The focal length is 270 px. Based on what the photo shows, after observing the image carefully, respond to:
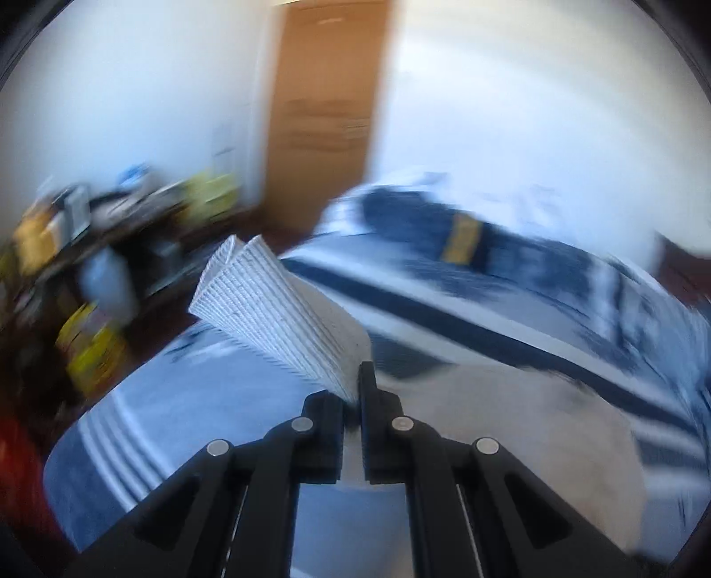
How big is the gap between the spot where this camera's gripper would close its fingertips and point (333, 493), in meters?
0.23

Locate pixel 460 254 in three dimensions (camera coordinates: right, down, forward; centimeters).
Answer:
(35.8, -14.6, 84.5)

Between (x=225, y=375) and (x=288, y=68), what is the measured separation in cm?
230.3

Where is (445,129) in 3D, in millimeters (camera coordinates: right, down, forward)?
(610, -1103, 1461)

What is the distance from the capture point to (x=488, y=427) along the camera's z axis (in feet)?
1.14

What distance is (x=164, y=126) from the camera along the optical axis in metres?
1.14

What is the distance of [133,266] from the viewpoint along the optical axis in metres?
1.04

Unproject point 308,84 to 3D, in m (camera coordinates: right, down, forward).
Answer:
(-0.331, -1.642, 1.609)

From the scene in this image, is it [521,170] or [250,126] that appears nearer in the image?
[521,170]

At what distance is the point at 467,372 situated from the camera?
1.466 feet

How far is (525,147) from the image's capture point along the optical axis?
129.3cm

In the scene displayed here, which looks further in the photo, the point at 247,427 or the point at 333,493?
the point at 247,427

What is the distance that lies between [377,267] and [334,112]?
157.8cm

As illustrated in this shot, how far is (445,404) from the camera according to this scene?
1.268 ft

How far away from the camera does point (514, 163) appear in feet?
4.52

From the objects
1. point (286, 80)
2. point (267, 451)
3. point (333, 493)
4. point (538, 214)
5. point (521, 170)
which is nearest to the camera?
point (267, 451)

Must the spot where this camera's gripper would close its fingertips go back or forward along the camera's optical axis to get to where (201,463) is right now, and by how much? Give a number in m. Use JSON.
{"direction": "back", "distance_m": 0.074}

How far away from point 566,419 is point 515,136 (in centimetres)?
169.9

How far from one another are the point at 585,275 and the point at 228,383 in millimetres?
1069

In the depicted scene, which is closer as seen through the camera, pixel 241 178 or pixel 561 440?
pixel 561 440

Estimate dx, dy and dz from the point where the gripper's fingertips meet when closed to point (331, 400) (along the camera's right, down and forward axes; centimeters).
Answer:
(-0.7, 0.1, -3.9)

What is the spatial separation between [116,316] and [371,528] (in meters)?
1.20

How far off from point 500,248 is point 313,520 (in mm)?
881

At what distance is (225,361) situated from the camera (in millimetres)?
415

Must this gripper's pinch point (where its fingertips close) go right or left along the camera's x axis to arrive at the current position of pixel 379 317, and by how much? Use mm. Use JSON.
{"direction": "right", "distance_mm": 59}

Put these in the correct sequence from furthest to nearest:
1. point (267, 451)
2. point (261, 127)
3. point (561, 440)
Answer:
1. point (261, 127)
2. point (561, 440)
3. point (267, 451)

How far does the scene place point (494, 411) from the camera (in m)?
0.37
